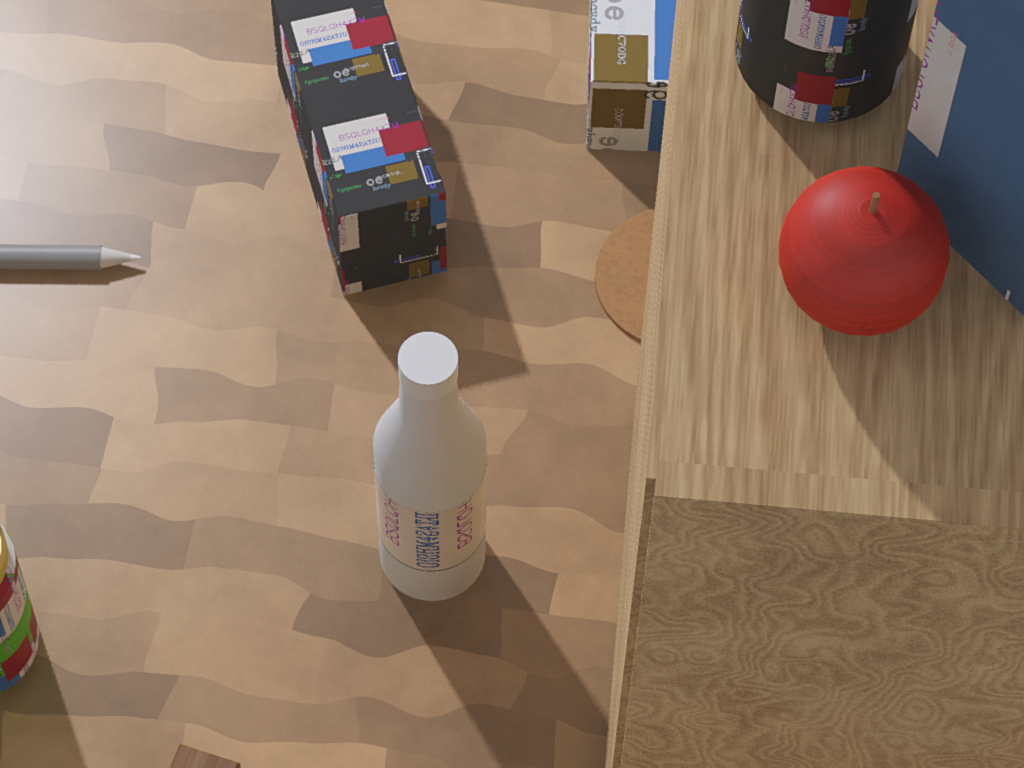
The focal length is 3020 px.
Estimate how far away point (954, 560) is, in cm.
109.2
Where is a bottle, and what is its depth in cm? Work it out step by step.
Position in the image: (430, 476)
Opposite edges: (374, 466), (486, 466)
Span in pixels = 486 - 374 = 112 px
Physical span ≈ 5.9 cm
Distance = focal length · physical span / span in pixels = 3020 · 5.9 / 112 = 159.1 cm
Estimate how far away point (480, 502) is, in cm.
163.3
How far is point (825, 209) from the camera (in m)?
1.063
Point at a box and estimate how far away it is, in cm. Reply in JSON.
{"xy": [361, 140], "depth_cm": 174.5}
